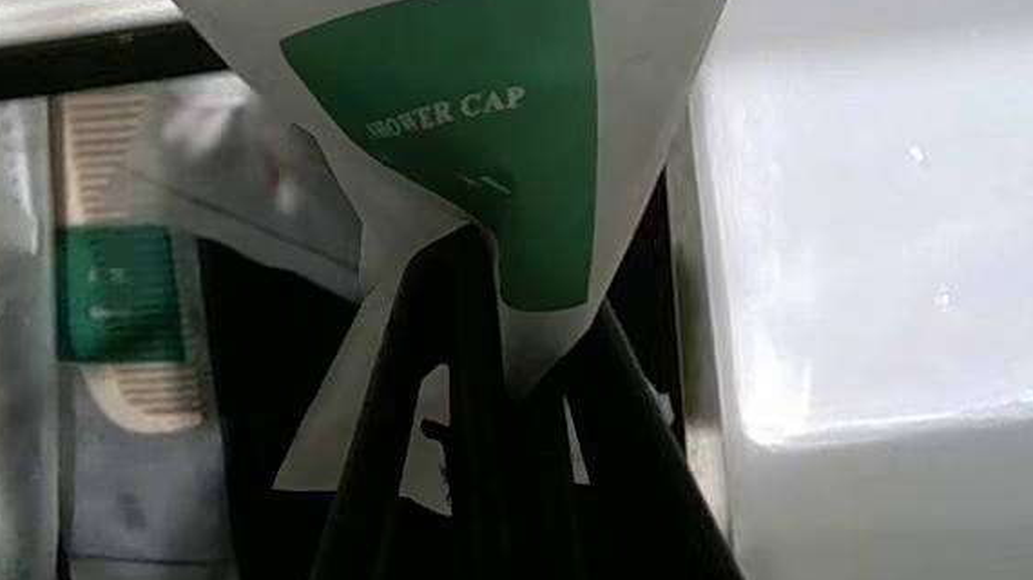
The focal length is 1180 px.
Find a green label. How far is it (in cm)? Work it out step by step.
Position in the image: (116, 323)
Endpoints: (118, 225), (122, 361)
Apparent size = √((122 - 118)² + (361 - 225)²) = 136 px
True size ≈ 2.7 cm
Depth = focal length · true size / apparent size = 1180 · 2.7 / 136 = 23.4 cm
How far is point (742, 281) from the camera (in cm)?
35.2
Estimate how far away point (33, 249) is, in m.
0.22
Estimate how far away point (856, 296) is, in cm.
35.4
